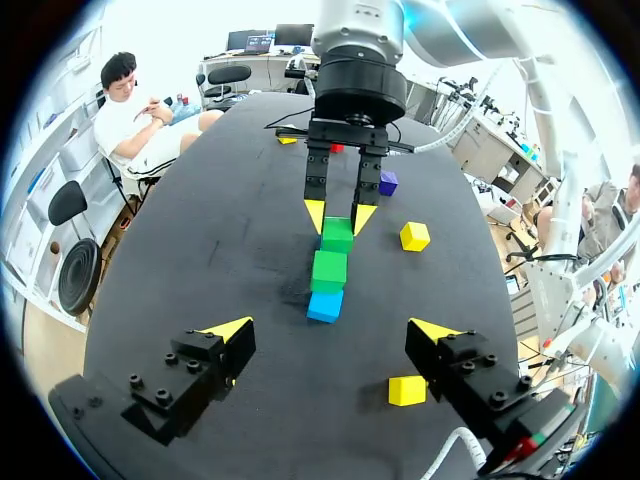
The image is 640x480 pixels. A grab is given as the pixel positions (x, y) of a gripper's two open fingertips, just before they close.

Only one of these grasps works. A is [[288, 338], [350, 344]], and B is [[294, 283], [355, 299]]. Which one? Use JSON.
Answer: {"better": "B", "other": "misses"}

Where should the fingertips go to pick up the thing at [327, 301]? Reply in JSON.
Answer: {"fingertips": [[298, 288], [352, 292]]}

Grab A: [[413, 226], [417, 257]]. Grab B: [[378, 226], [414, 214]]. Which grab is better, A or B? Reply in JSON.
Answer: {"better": "A", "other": "misses"}

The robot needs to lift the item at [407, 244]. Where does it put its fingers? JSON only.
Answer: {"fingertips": [[400, 219], [409, 262]]}

